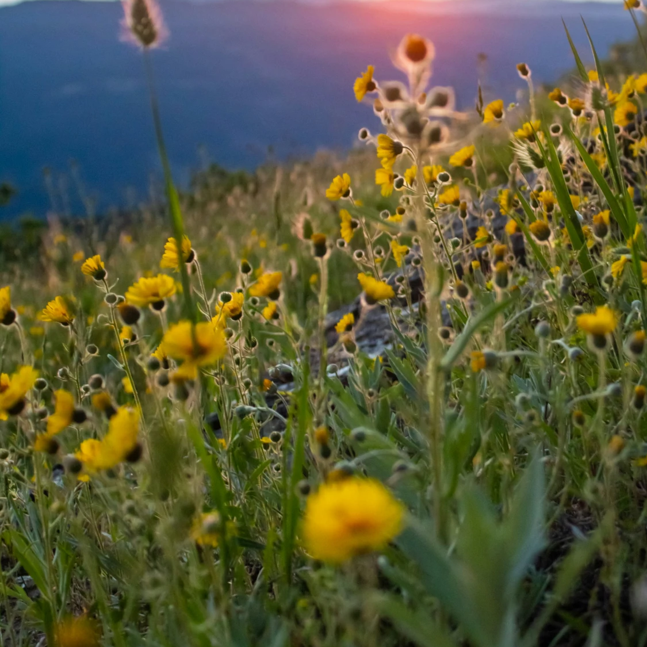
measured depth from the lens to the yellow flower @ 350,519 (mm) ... 454
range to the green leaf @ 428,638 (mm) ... 465
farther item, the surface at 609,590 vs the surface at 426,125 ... surface at 609,590
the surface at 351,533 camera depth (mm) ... 448
